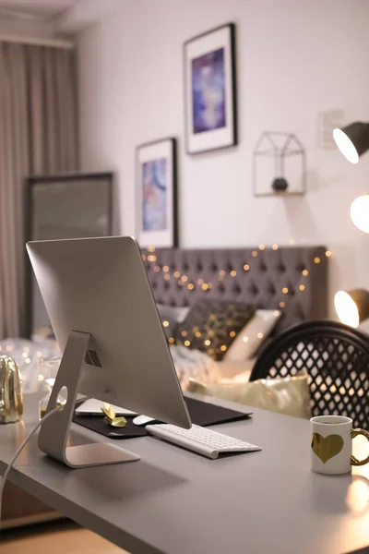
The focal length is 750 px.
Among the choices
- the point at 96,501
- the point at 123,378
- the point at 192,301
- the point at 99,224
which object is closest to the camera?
the point at 96,501

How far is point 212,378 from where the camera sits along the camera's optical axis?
3467 millimetres

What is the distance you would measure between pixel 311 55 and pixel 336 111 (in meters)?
0.37

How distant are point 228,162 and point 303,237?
822 millimetres

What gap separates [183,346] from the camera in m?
4.04

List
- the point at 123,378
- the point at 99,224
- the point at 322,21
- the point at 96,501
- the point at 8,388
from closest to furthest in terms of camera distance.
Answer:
the point at 96,501
the point at 123,378
the point at 8,388
the point at 322,21
the point at 99,224

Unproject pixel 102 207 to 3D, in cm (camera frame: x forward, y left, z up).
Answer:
(580, 63, 54)

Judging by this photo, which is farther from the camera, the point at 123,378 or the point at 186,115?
the point at 186,115

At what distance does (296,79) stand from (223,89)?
63 centimetres

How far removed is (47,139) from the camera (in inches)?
245

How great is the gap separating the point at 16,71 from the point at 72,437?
497 centimetres

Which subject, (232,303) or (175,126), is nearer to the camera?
(232,303)

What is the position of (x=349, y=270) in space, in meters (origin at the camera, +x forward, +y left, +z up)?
(3.59, -0.79, 0.03)

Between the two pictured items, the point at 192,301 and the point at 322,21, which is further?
the point at 192,301

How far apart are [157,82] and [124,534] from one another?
442 centimetres

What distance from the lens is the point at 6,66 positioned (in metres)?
6.05

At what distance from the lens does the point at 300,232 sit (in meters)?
3.89

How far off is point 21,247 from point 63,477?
16.0 feet

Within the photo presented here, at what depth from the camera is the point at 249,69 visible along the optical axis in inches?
167

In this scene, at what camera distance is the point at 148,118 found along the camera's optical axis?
17.3ft

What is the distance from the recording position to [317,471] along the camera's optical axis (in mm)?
1345

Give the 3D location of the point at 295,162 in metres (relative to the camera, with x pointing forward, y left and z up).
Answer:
(3.91, -0.58, 0.60)

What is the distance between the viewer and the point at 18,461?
4.80 feet
